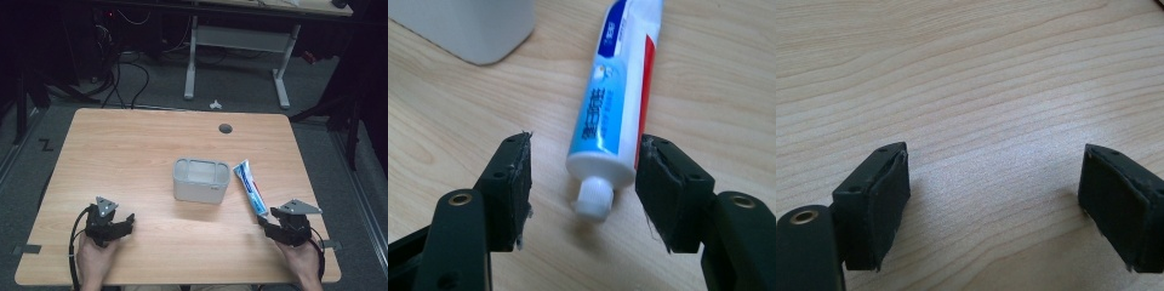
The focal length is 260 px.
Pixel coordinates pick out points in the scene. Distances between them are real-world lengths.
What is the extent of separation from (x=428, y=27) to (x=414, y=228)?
14.2cm

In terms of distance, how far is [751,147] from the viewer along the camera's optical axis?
178 mm

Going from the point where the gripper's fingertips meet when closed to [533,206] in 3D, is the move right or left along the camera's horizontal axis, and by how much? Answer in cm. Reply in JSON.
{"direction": "left", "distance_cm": 2.8}

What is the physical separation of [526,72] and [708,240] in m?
0.166

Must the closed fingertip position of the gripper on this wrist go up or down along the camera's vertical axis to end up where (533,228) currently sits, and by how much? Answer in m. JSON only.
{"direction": "down", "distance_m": 0.039}

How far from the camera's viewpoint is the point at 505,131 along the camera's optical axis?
17.0 centimetres

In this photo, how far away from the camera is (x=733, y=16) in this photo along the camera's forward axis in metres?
0.247

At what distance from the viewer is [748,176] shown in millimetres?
168

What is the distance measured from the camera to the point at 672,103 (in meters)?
0.191

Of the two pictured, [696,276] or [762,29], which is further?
[762,29]

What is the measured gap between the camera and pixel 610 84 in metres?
0.146

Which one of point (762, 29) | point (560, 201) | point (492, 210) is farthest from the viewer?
point (762, 29)

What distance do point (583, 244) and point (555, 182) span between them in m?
0.038

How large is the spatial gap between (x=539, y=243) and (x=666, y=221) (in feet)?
0.256

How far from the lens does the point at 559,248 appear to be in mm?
138

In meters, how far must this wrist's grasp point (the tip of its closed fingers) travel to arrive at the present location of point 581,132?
0.025

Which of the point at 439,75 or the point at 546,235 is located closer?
the point at 546,235

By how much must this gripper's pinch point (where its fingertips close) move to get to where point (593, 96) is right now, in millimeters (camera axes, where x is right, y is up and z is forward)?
(5, 33, 30)

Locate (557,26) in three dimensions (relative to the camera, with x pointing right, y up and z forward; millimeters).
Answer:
(-22, 103, 225)

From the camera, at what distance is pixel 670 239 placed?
0.080 meters

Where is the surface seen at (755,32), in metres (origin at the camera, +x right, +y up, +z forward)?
(0.150, 0.098, 0.238)

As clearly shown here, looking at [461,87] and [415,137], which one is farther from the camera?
[461,87]

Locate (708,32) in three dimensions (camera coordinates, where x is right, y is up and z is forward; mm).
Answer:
(109, 98, 234)

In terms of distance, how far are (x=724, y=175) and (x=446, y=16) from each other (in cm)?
19.9

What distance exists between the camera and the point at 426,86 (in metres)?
0.183

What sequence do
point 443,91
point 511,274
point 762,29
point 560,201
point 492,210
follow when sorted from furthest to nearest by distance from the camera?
point 762,29 → point 443,91 → point 560,201 → point 511,274 → point 492,210

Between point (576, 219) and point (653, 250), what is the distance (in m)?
0.044
